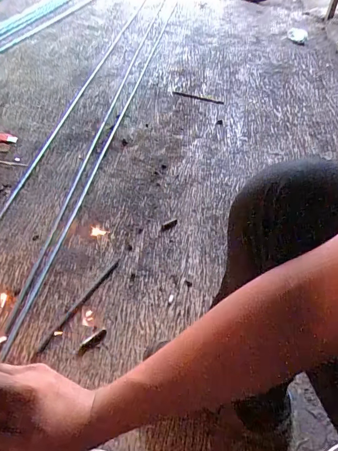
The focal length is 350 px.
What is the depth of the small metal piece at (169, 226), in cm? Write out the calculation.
Opposite edges: (160, 229), (177, 221)
Physical size ~ 5.1 cm
Size in pixels = sqrt((177 - 160)**2 + (229 - 221)**2) = 19 px
Distance = focal length * physical size / size in pixels = 350 * 5.1 / 19 = 93.9 cm
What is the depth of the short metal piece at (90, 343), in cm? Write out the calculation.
Opposite edges: (77, 353), (106, 331)
Physical size ~ 7.4 cm
Size in pixels = sqrt((106 - 77)**2 + (353 - 331)**2) = 36 px
Distance = focal length * physical size / size in pixels = 350 * 7.4 / 36 = 71.9 cm
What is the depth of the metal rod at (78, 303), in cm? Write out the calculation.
Opposite edges: (119, 260), (36, 355)
Physical size ~ 27.8 cm
Size in pixels = sqrt((119 - 36)**2 + (355 - 260)**2) = 126 px
Distance = focal length * physical size / size in pixels = 350 * 27.8 / 126 = 77.2 cm
